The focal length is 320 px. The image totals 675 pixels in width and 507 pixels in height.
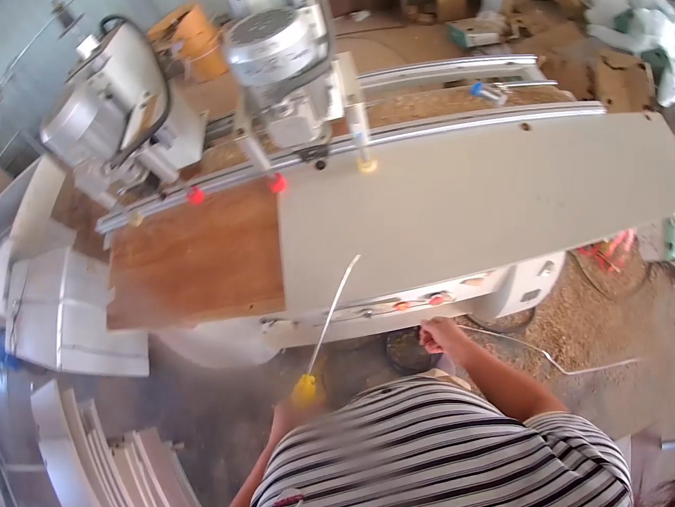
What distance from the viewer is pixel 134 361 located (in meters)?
1.461

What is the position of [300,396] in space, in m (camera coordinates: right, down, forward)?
(-0.065, 0.239, 0.496)

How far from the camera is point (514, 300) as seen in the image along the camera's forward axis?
2.636ft

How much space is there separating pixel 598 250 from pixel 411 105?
4.017 ft

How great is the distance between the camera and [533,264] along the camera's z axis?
692mm

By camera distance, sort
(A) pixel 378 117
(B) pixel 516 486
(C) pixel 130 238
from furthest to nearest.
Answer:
(C) pixel 130 238
(A) pixel 378 117
(B) pixel 516 486

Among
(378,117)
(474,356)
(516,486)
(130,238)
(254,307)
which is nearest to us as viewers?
(516,486)

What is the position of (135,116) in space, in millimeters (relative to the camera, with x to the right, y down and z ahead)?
(-455, -294, 555)

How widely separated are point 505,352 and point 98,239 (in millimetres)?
1697

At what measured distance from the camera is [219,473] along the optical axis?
4.060ft

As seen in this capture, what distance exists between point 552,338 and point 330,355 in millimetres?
1012

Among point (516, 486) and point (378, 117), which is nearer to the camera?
point (516, 486)

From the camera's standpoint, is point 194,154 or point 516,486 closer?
point 516,486

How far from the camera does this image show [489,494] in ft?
0.544

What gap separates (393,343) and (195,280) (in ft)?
2.846

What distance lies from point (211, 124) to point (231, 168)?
330 mm

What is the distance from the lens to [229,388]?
142.9 centimetres

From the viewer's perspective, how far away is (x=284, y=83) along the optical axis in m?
0.436

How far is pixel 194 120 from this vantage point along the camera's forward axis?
33.09 inches

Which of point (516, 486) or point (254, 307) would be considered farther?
point (254, 307)

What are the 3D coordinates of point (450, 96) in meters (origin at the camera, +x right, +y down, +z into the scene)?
(0.302, -0.425, 0.747)

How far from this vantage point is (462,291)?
2.490 feet

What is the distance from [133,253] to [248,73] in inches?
28.38
